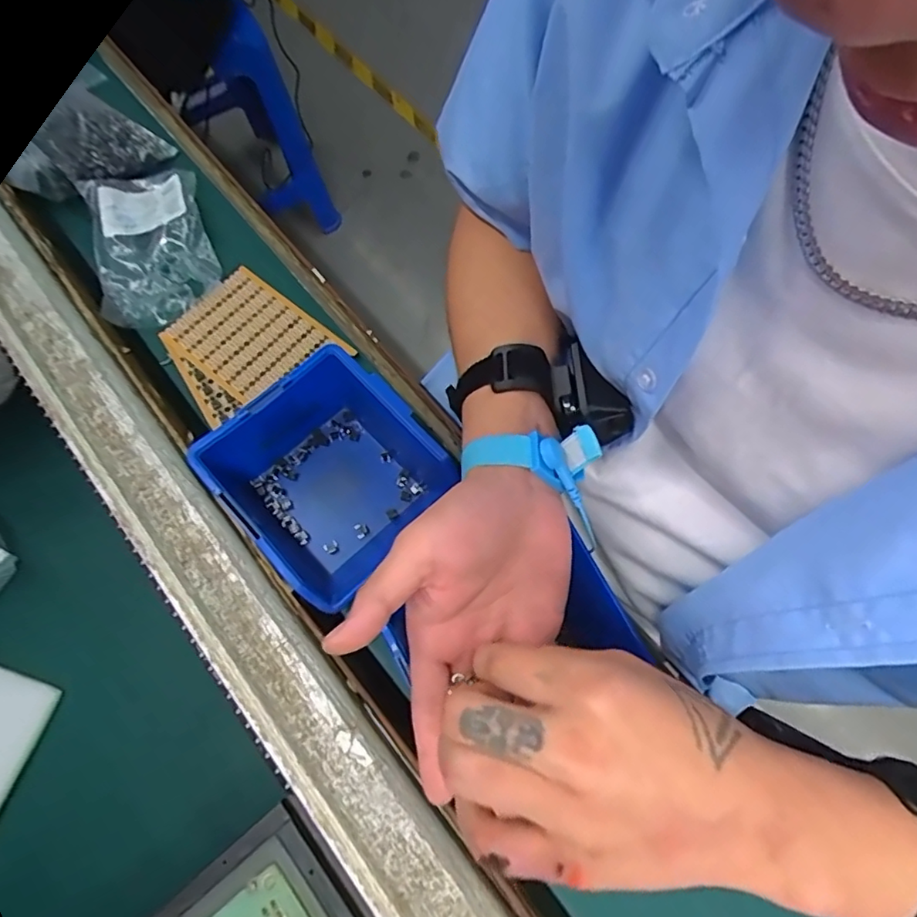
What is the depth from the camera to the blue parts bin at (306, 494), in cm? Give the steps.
Opposite edges: (199, 438), (349, 606)
Actual size across the line of sight ≈ 15.0 cm
Apparent size = √((349 - 199)² + (606 - 438)²) = 225 px
Focal length ≈ 570 px
Distance from the camera = focal length · actual size / apparent size = 570 · 15.0 / 225 = 38.0 cm
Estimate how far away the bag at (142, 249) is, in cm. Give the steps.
Opposite edges: (135, 179), (162, 328)
Actual size across the line of sight ≈ 12.6 cm
Apparent size = √((162 - 135)² + (328 - 179)²) = 151 px
Distance from the camera = focal length · actual size / apparent size = 570 · 12.6 / 151 = 47.6 cm
